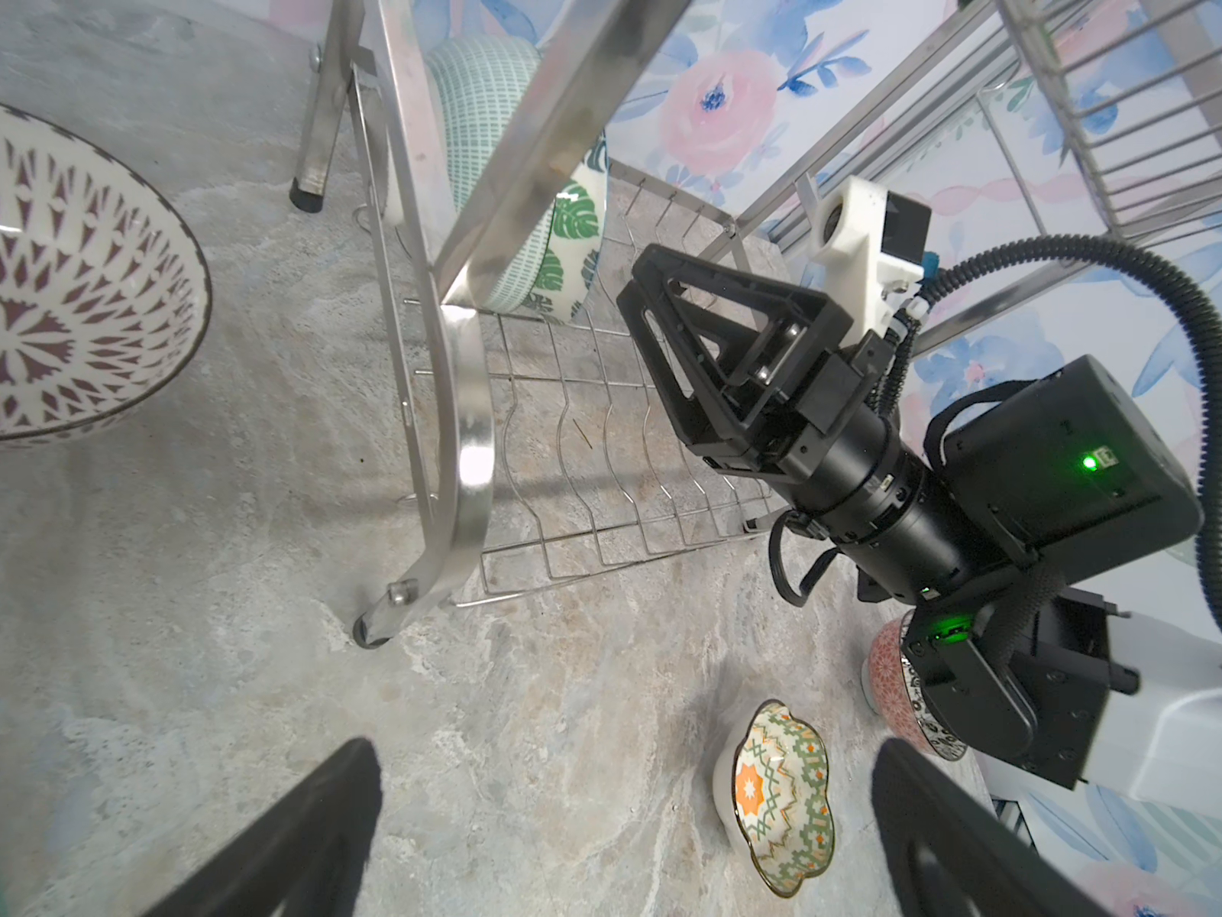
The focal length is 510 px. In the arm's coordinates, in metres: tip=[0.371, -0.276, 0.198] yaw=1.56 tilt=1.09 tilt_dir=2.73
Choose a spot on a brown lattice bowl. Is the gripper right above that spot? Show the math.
Brown lattice bowl: at (60, 281)
Where the gripper would land: (369, 769)
Offset right in the image: about -0.152 m
Offset up in the image: about 0.158 m
Image right, in the arm's axes = (cos(yaw), sin(yaw)) = (cos(1.56), sin(1.56)) = (0.011, 1.000)
Image up, in the arm's axes = (-sin(yaw), cos(yaw)) = (-1.000, 0.011)
Move = offset right * image right + offset up * image up = -0.152 * (0.011, 1.000) + 0.158 * (-1.000, 0.011) = (-0.160, -0.150) m
Goal = tip + move = (0.371, -0.276) + (-0.160, -0.150) = (0.211, -0.426) m
Distance to move = sqrt((-0.160)^2 + (-0.150)^2) = 0.219 m
Lined up (within 0.02 m)? 0.219 >= 0.02, so no
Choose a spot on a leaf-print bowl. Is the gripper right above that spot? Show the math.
Leaf-print bowl: at (774, 810)
Where the gripper would land: (369, 769)
Offset right in the image: about 0.261 m
Offset up in the image: about -0.026 m
Image right, in the arm's axes = (cos(yaw), sin(yaw)) = (cos(1.56), sin(1.56)) = (0.011, 1.000)
Image up, in the arm's axes = (-sin(yaw), cos(yaw)) = (-1.000, 0.011)
Move = offset right * image right + offset up * image up = 0.261 * (0.011, 1.000) + (-0.026) * (-1.000, 0.011) = (0.029, 0.261) m
Goal = tip + move = (0.371, -0.276) + (0.029, 0.261) = (0.400, -0.015) m
Distance to move = sqrt(0.029^2 + 0.261^2) = 0.263 m
Lined up (within 0.02 m)? 0.263 >= 0.02, so no
